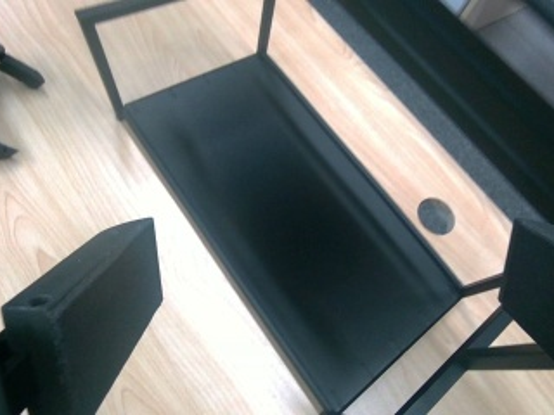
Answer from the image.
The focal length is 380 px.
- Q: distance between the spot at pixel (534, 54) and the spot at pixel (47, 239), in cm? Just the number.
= 204.6
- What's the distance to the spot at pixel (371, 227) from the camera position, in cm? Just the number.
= 43.6
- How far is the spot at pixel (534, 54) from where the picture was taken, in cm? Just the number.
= 166.3
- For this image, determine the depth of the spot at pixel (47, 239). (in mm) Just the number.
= 388
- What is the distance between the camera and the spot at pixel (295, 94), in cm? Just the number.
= 50.5
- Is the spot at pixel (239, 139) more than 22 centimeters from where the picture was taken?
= yep
